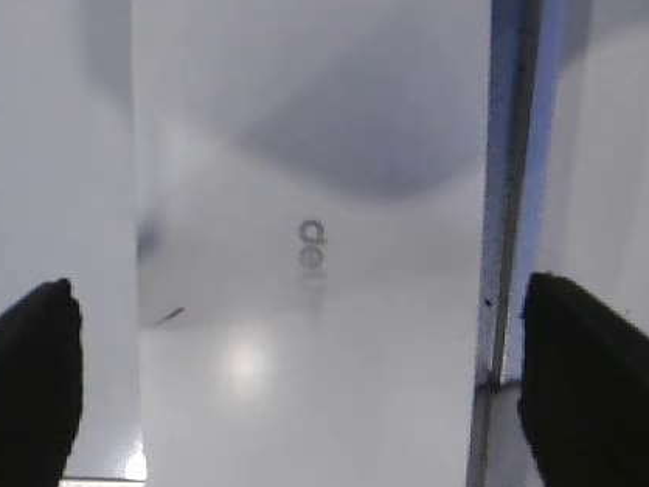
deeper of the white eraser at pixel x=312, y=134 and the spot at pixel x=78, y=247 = the spot at pixel x=78, y=247
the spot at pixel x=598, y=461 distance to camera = 9.9 cm
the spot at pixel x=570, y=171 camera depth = 18.2 cm
